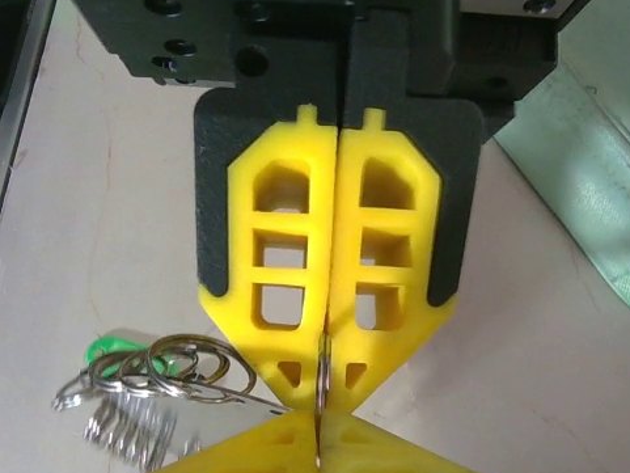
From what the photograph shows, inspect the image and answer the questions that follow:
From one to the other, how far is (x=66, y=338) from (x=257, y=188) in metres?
0.224

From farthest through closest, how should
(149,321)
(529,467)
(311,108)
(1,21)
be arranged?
(1,21)
(529,467)
(149,321)
(311,108)

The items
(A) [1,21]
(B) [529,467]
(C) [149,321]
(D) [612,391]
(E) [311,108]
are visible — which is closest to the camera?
(E) [311,108]

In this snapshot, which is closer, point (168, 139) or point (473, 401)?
point (473, 401)

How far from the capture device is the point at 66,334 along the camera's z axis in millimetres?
275

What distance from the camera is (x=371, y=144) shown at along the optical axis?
95 millimetres

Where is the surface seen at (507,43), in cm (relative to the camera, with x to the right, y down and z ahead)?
(4.2, -4.2, 11.5)

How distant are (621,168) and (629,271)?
8.1cm

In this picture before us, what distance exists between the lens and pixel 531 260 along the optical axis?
0.397 m

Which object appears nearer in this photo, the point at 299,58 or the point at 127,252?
the point at 299,58

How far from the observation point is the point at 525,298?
1.245 ft

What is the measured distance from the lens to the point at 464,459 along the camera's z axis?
0.309 m

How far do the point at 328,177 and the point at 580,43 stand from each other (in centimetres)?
37.9

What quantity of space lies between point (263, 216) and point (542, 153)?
0.372 m

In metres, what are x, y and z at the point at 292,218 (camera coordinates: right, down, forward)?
(-0.004, -0.003, 0.096)

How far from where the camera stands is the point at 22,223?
0.296m

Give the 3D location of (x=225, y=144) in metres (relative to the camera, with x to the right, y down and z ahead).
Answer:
(-0.016, -0.017, 0.094)

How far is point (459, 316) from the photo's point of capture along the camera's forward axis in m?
0.355

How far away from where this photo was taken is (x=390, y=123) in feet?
0.310

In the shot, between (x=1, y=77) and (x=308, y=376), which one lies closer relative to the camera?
(x=308, y=376)

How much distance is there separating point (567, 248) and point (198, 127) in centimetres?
39.3

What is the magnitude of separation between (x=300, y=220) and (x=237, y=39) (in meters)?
0.036

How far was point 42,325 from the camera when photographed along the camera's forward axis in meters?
0.274
